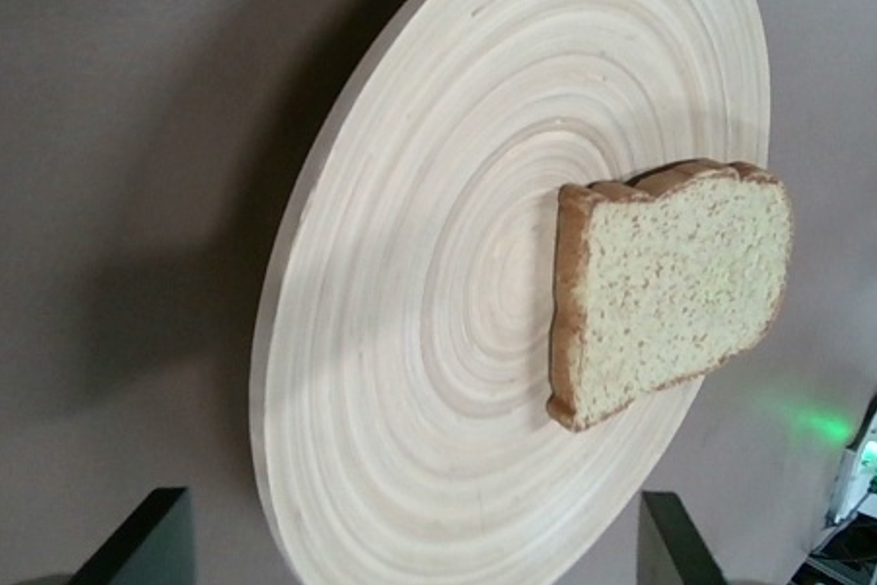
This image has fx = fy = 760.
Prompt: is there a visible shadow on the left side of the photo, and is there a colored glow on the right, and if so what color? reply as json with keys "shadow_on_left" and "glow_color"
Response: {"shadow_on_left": true, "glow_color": "green"}

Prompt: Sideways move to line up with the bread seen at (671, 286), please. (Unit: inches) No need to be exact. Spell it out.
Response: four inches right

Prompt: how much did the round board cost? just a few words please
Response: can't tell from a photo

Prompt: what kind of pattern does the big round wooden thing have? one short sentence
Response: it has pale concentric rings running around its surface.

